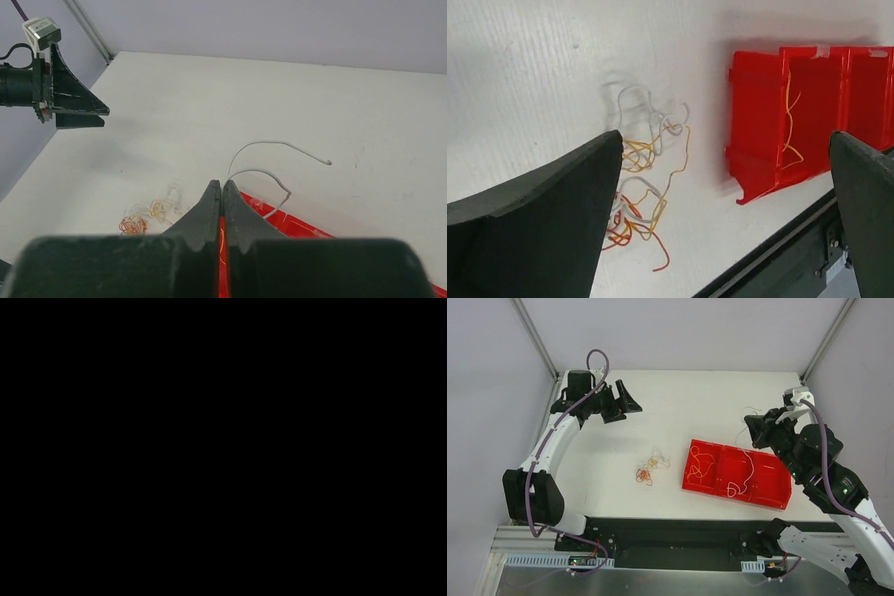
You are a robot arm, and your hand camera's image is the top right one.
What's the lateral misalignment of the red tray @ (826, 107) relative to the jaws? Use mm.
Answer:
Right by 121 millimetres
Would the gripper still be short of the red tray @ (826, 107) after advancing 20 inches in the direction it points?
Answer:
No
